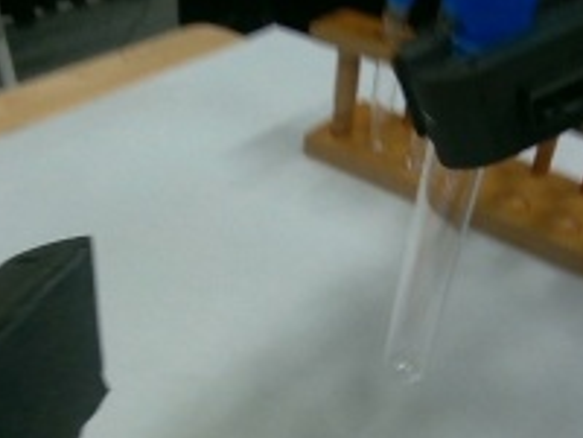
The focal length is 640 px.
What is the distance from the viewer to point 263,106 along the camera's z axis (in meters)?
0.469

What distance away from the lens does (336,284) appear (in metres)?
0.319

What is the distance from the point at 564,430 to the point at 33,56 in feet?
6.815

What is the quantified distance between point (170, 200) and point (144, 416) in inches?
5.92

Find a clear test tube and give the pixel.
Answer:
(429, 275)

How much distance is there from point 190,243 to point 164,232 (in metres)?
0.019

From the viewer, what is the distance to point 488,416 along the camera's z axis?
259 mm

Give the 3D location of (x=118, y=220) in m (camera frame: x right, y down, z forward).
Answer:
(-0.097, 0.001, 0.355)

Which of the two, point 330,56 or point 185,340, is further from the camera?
point 330,56

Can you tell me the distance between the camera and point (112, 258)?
0.329 m

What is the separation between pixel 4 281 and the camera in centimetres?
8.3

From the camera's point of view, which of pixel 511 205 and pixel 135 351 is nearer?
pixel 135 351

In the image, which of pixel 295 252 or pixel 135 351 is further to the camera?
pixel 295 252

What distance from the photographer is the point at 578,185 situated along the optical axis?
0.375 meters

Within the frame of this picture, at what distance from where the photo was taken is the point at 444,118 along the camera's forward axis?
0.440ft

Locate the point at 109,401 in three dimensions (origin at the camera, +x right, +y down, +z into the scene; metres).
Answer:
(-0.075, 0.075, 0.257)

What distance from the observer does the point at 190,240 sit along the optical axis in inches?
13.51

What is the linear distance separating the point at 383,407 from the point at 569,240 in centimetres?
14.6
